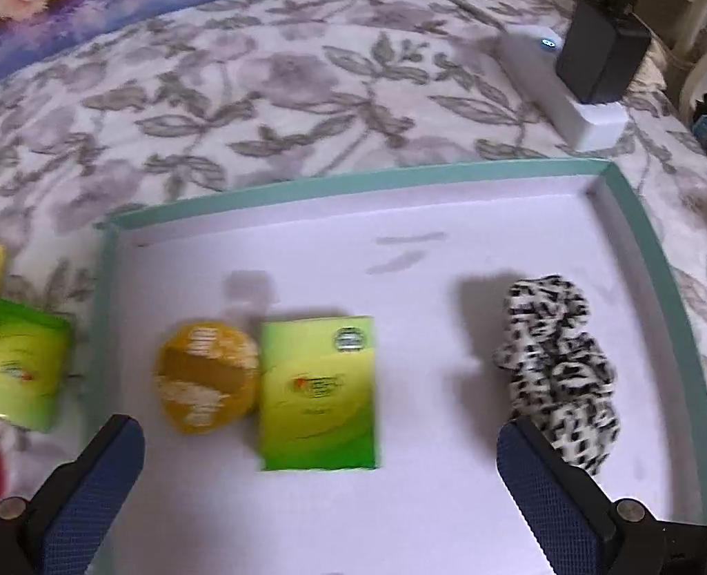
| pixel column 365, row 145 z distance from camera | 10.1 inches. |
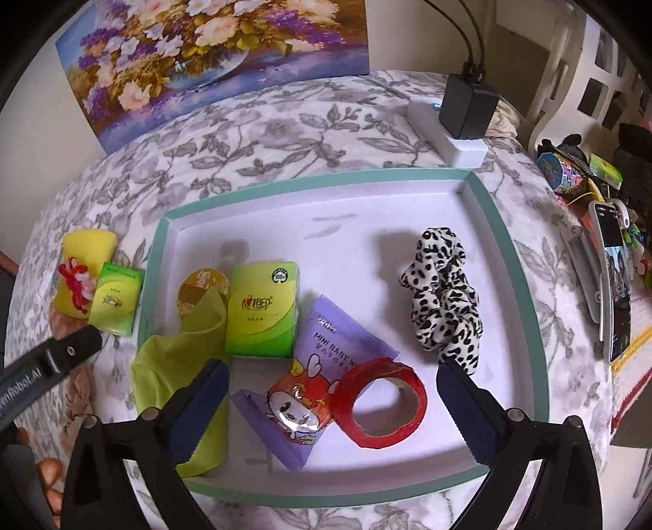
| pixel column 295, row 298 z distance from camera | 6.3 inches. |
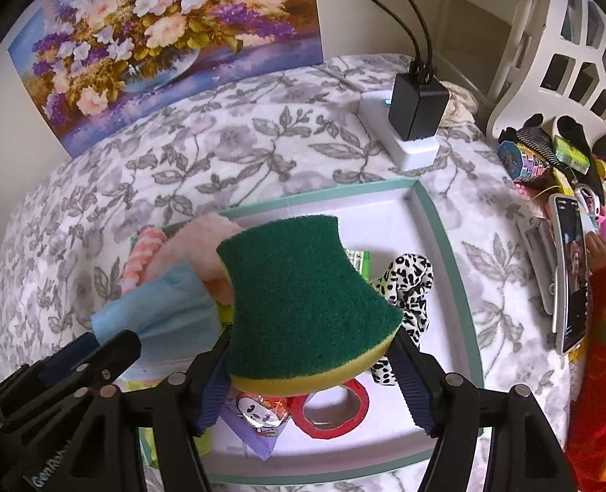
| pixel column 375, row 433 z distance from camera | 6.2 inches. |
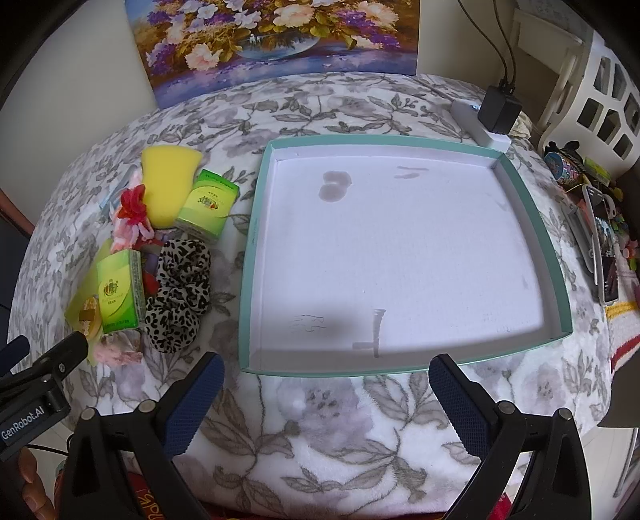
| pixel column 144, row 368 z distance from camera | 7.2 inches. |
